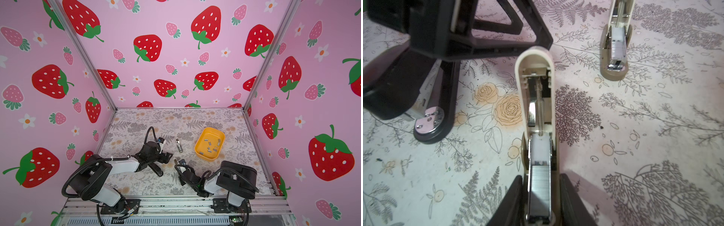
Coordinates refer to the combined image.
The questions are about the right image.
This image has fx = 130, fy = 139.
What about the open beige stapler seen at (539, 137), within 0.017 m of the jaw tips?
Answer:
no
